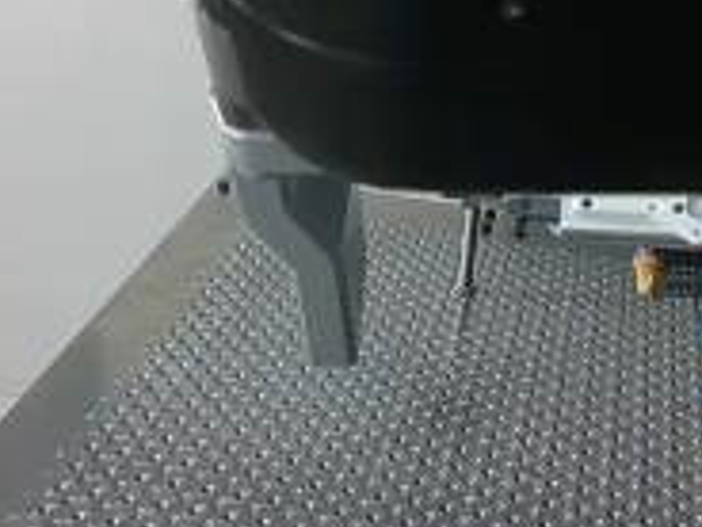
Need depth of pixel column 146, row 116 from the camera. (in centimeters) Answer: 170.3 cm.
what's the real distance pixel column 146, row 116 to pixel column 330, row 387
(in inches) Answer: 39.1 in.
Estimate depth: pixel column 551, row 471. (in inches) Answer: 28.4 in.
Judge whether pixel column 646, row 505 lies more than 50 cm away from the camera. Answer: Yes.
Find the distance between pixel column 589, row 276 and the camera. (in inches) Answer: 37.7 in.
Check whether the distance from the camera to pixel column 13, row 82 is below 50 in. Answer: No.
